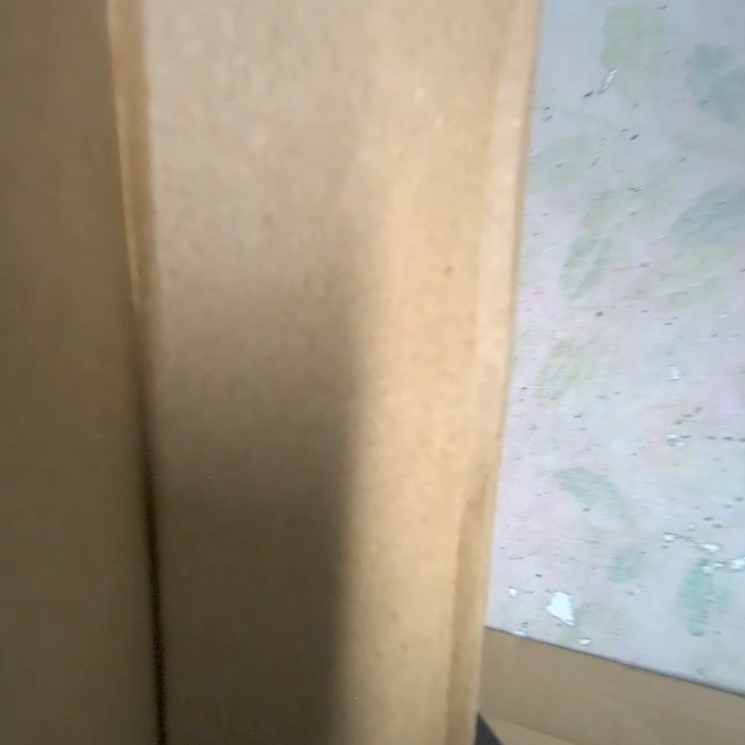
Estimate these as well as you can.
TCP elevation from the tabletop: 213 mm
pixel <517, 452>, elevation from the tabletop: 0 mm
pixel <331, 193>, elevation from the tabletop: 246 mm
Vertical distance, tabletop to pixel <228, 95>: 253 mm
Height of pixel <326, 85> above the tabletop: 248 mm
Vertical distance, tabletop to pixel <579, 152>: 0 mm
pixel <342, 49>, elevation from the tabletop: 248 mm
